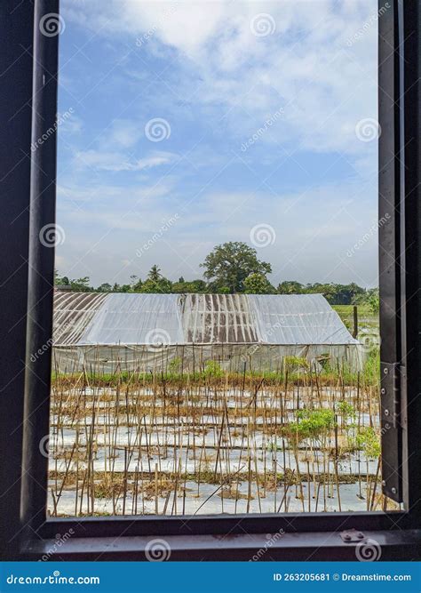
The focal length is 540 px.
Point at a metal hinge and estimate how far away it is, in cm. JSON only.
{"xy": [391, 428], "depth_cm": 96.5}
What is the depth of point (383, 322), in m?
0.995
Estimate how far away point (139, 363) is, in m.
1.038
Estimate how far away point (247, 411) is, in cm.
106.2
